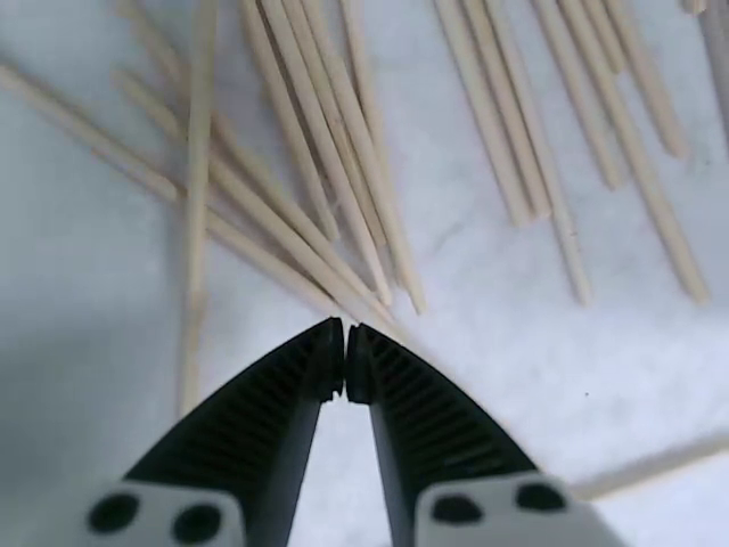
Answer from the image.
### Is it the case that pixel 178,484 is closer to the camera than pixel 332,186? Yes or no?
yes

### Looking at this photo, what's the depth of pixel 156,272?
Around 156 mm.

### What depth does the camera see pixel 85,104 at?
It's roughly 152 mm from the lens.

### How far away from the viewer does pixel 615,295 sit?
Pixel 615,295 sits about 182 mm away.

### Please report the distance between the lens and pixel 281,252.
Its depth is about 164 mm.

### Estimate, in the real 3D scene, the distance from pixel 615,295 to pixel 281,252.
117 mm

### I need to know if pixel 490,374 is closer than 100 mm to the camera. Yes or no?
no

